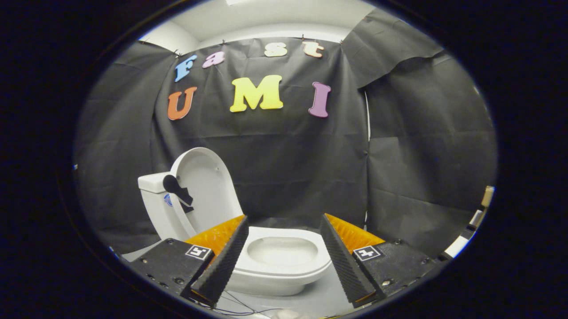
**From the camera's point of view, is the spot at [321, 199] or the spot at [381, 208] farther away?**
the spot at [321, 199]

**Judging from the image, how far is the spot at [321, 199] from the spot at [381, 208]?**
roughly 48.9 centimeters

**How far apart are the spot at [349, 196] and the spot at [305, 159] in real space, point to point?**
roughly 48.0 centimeters

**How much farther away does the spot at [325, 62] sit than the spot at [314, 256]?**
roughly 45.4 centimeters

